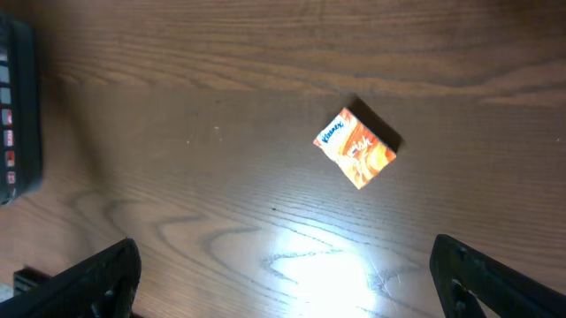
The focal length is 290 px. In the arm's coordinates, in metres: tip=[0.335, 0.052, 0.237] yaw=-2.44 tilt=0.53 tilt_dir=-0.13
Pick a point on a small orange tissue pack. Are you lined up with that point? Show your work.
Small orange tissue pack: at (348, 142)
Spot straight below the gripper: (358, 183)
Offset right in the image ≈ -0.011 m
Offset up in the image ≈ 0.042 m
Image right, in the arm's axes = (cos(yaw), sin(yaw)) = (cos(-2.44), sin(-2.44)) = (-0.764, -0.645)
Image up, in the arm's axes = (-sin(yaw), cos(yaw)) = (0.645, -0.764)
Move = offset right × image right + offset up × image up = -0.011 × (-0.764, -0.645) + 0.042 × (0.645, -0.764) = (0.035, -0.025) m
Goal = tip + move = (0.335, 0.052) + (0.035, -0.025) = (0.370, 0.027) m
Length of the move = √(0.035² + (-0.025)²) = 0.043 m
Lined up (within 0.02 m)? 0.043 ≥ 0.02, so no
